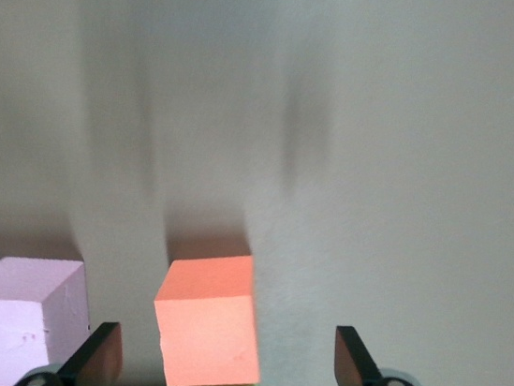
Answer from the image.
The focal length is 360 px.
does the gripper's pointing line pass within 2.8 cm of the orange block at [204, 301]
Return a boolean.
True
my fingertips and the pink block at [19, 315]: how far apart (centimetres)? Reply in plain English.
14 cm from the fingertips.
Along the approach direction, how far must the gripper still advance to reach the orange block at [204, 301] (centimetres)? Reply in plain English.
The orange block at [204, 301]: 5 cm.
